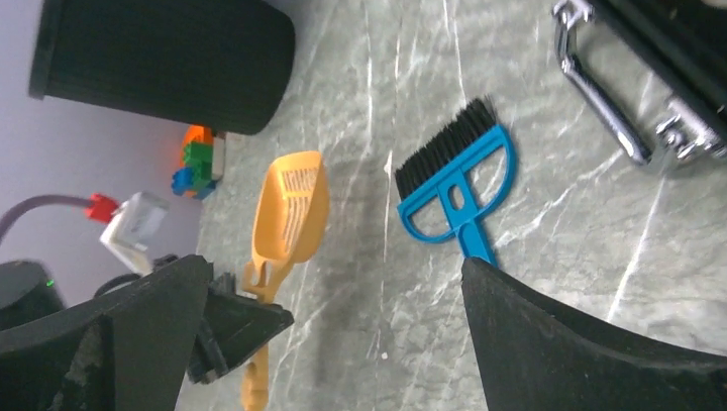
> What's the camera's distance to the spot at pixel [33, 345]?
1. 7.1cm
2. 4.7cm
1
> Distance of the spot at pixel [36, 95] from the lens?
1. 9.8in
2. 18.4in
2
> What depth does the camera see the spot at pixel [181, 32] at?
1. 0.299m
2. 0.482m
2
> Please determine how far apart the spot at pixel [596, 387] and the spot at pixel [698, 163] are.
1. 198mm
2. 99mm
1
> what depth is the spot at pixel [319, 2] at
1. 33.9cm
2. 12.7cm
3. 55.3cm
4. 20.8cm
3
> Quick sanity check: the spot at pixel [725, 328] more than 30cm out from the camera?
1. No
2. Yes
1
